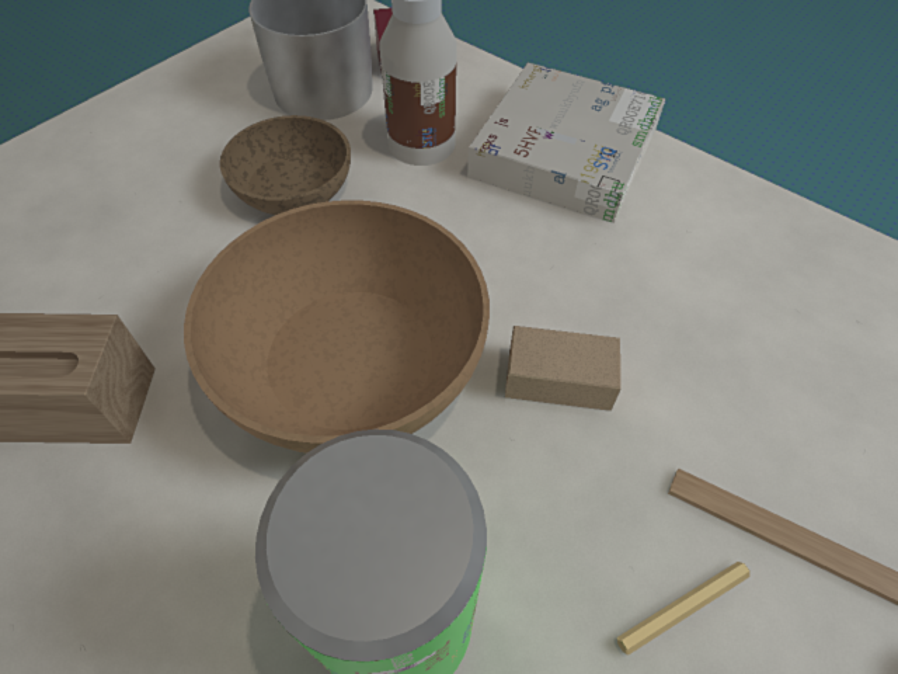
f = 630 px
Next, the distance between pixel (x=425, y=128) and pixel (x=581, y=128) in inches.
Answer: 4.2 in
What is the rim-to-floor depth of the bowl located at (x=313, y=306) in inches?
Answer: 1.8 in
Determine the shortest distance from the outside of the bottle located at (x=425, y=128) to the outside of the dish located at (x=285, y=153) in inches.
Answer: 1.2 in
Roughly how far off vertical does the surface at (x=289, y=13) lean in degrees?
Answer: 1 deg
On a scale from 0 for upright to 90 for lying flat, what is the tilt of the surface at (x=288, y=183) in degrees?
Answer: 90 deg
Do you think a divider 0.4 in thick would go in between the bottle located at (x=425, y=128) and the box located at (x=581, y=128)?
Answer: yep
